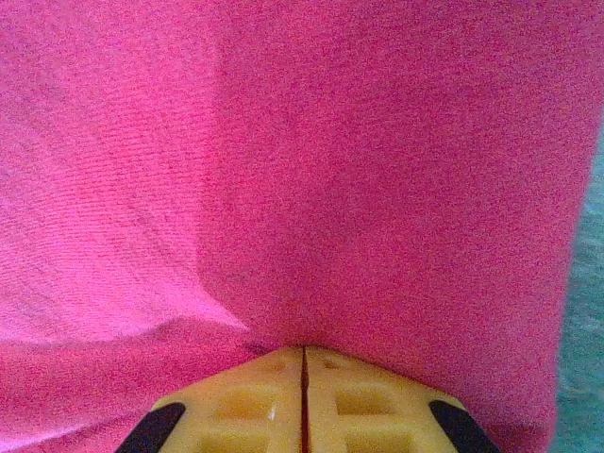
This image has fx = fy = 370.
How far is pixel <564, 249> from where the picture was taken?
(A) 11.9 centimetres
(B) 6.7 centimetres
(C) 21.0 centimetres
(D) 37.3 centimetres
(B)
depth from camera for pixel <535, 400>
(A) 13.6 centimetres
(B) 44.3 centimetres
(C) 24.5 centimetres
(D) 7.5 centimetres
(D)
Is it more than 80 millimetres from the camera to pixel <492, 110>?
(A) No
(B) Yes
(A)
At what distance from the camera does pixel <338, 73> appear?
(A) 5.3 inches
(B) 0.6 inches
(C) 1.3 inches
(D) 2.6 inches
(D)
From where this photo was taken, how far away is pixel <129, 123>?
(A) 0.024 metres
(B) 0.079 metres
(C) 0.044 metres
(B)
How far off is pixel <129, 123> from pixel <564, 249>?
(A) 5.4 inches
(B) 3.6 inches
(B)
